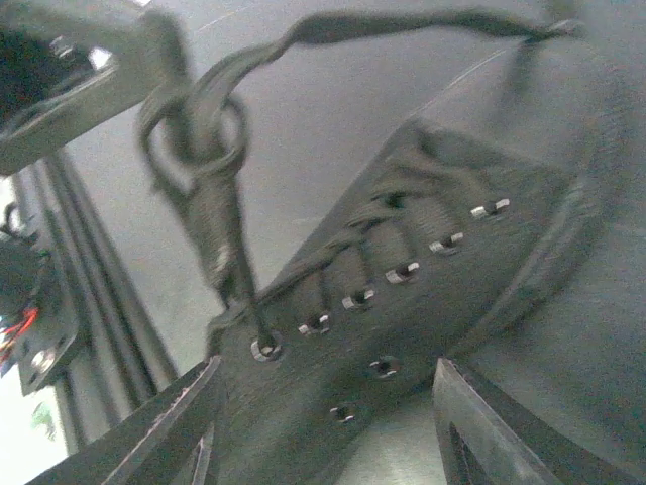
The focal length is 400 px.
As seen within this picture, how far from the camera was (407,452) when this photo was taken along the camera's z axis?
150 millimetres

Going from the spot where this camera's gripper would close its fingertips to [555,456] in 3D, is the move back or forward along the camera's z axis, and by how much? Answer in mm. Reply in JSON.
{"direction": "back", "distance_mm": 39}

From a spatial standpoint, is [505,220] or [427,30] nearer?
[505,220]

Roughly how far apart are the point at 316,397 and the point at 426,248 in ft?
0.190

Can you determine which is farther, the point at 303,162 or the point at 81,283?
the point at 81,283

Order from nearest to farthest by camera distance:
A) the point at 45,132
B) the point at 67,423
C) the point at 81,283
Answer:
the point at 45,132 → the point at 67,423 → the point at 81,283

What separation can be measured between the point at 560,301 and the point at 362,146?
0.407 feet

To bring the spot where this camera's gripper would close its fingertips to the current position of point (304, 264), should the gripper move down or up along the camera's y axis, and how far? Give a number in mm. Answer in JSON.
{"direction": "up", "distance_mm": 26}

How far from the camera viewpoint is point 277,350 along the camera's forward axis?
0.410ft

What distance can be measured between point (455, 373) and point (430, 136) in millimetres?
92

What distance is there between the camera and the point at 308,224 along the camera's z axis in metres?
0.218

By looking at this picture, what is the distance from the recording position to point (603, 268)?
13.9cm

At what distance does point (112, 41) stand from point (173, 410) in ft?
0.303

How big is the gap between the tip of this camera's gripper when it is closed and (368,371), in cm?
3.2

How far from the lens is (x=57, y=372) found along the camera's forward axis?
28.3cm

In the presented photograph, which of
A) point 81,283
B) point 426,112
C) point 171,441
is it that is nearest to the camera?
point 171,441

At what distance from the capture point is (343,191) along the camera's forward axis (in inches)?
8.44

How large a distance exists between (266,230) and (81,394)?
0.175m

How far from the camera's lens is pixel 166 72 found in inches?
4.17

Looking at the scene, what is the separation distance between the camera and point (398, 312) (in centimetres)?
12.3

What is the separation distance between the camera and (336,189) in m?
0.217

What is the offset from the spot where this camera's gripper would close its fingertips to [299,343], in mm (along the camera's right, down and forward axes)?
(-9, -2, 29)

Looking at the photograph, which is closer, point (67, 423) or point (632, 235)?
point (632, 235)

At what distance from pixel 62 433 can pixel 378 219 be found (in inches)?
10.40

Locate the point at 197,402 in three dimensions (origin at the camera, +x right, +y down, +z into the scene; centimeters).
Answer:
(-2.7, 3.5, 8.6)

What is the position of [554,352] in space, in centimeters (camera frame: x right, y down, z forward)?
(8.3, 3.8, 13.8)

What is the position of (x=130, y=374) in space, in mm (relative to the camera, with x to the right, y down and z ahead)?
(-120, 83, 250)
